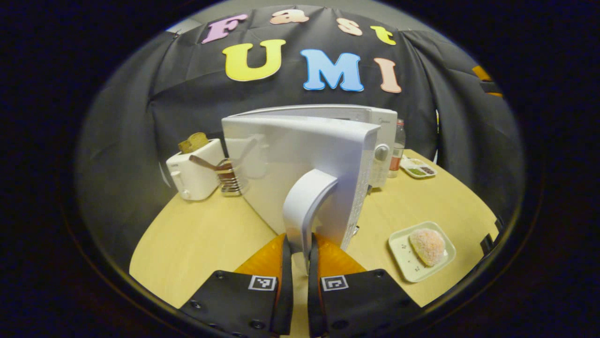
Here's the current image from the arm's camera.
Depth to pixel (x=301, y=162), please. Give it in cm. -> Looks like 12.5 cm.
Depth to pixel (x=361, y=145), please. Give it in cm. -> Looks like 8.0 cm.
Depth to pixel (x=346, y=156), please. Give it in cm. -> Looks like 9.0 cm.
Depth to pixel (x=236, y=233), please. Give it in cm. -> Looks like 30.2 cm.
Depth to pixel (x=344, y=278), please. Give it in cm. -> Looks like 6.2 cm.
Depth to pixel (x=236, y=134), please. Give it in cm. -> Looks like 24.0 cm.
